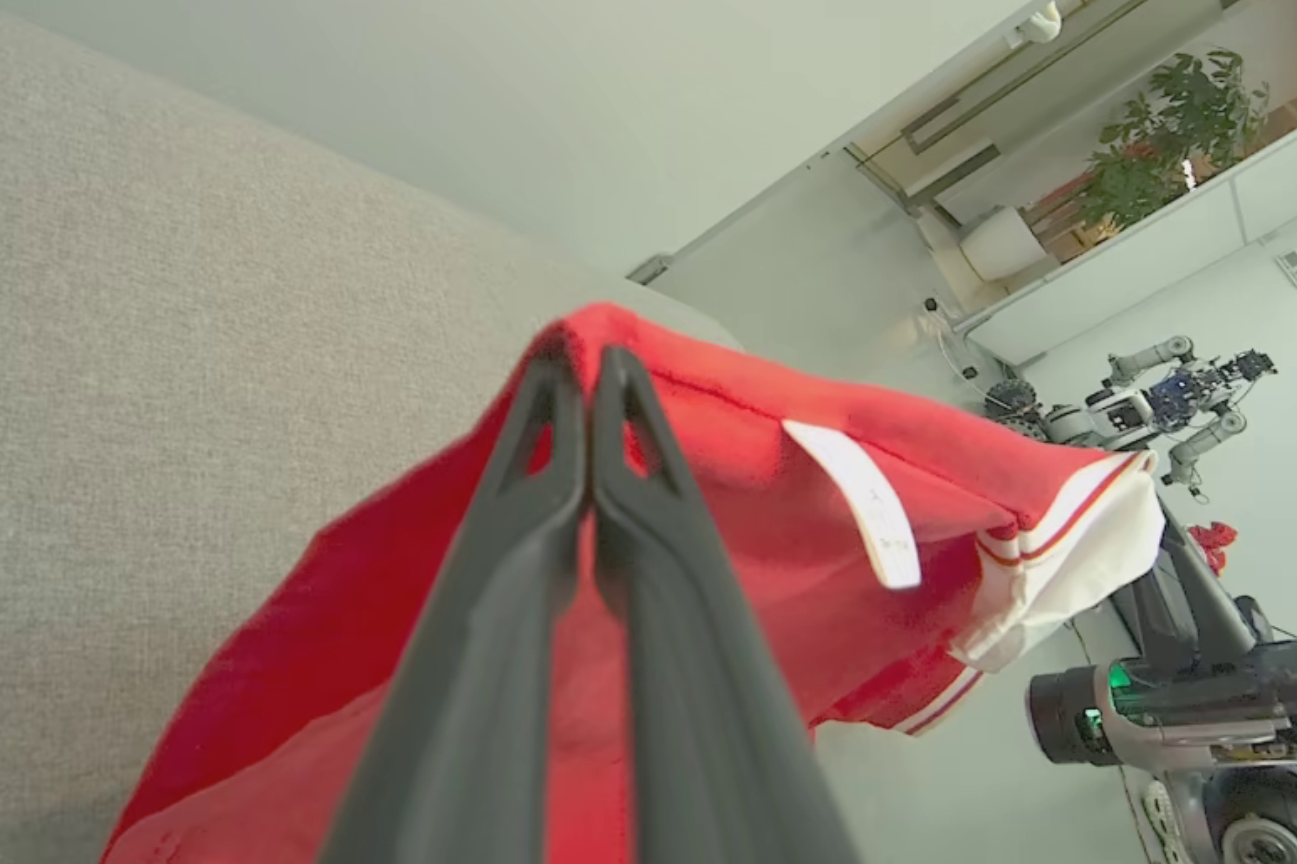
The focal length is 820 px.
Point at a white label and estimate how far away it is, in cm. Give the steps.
Position in the image: (881, 519)
Edges: (818, 426), (917, 584)
Span in pixels = sqrt((917 - 818)^2 + (584 - 426)^2) = 186 px
Actual span: about 2.7 cm
Depth = focal length * actual span / span in pixels = 820 * 2.7 / 186 = 11.9 cm
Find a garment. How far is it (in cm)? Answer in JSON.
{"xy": [1031, 515], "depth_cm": 11.9}
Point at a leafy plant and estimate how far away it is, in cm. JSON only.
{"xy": [1195, 116], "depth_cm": 413.1}
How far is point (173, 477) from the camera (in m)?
0.313
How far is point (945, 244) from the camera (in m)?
4.637
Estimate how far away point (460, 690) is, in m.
0.059
